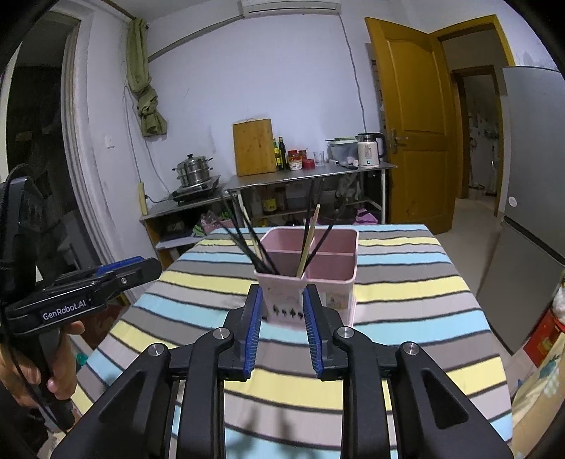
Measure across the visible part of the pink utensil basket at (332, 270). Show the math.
Physical size ≈ 14.2 cm
Edge pixels: (256, 277), (355, 277)
Size in pixels = 355 - 256 = 99 px
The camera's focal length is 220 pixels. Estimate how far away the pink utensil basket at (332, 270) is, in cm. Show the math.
Depth = focal length · physical size / size in pixels = 220 · 14.2 / 99 = 31.6 cm
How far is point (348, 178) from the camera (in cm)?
157.5
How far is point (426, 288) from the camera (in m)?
0.340
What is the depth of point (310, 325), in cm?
9.3
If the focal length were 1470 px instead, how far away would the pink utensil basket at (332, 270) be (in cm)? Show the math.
Depth = focal length · physical size / size in pixels = 1470 · 14.2 / 99 = 210.8 cm
